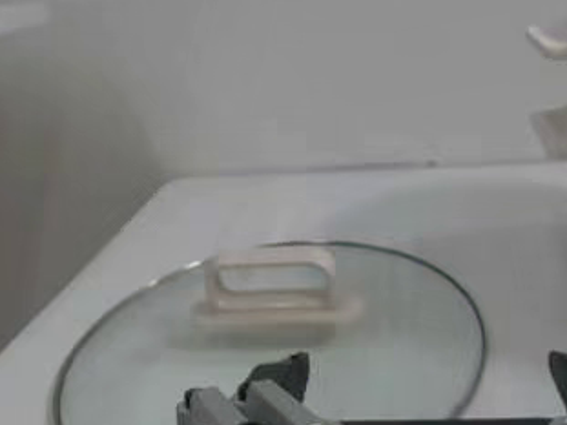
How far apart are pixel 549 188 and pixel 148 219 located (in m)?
0.426

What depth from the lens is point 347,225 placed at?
1.930 feet

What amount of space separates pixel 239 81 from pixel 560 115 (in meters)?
0.416

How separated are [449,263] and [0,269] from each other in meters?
0.626

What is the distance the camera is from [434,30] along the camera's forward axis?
644 millimetres

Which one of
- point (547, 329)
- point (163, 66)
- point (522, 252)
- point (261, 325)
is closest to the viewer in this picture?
point (547, 329)

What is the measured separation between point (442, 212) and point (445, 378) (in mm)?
254

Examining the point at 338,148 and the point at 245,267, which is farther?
the point at 338,148

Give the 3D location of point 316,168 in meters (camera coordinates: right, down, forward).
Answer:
(0.042, -0.053, 0.736)

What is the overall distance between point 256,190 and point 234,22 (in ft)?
0.610

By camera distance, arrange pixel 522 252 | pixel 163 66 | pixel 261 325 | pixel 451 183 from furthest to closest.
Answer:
pixel 163 66, pixel 451 183, pixel 522 252, pixel 261 325

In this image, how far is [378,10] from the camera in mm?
647

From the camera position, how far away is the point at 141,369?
42.1 centimetres

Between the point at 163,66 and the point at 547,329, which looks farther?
the point at 163,66

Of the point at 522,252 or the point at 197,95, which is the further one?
the point at 197,95

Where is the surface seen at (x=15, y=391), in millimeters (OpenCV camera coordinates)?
(-170, 116, 424)

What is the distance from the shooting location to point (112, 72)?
732mm

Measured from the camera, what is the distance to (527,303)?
423mm

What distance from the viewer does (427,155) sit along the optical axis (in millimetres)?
703

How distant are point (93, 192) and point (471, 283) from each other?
514 mm

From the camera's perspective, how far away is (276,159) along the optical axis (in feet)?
2.430

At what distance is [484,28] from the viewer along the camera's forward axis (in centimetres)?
63.2

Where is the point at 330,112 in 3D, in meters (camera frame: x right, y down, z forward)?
(0.057, -0.117, 0.705)
